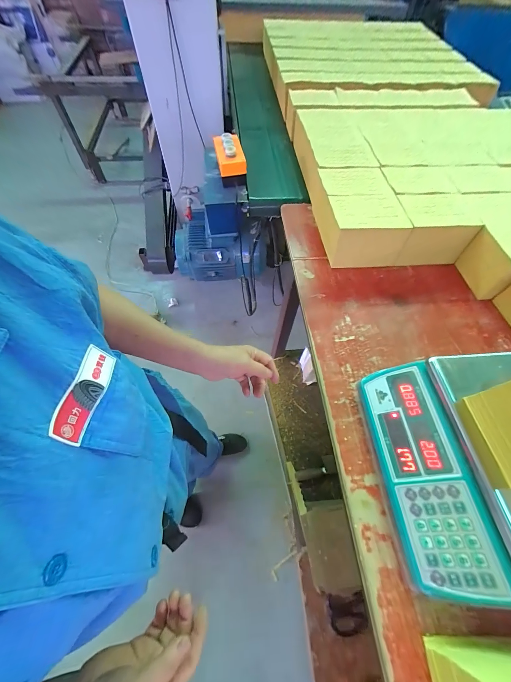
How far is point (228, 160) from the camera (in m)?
0.716
